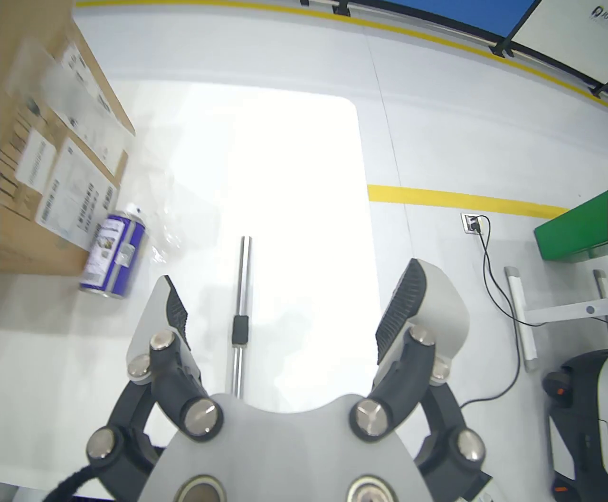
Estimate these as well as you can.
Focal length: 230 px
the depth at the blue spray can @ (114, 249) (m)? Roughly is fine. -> About 0.25 meters.
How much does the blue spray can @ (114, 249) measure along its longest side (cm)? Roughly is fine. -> About 9 centimeters.
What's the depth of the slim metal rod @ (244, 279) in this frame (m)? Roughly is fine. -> About 0.29 meters.
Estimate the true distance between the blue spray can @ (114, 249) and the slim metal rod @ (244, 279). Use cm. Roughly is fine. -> About 15 centimeters.
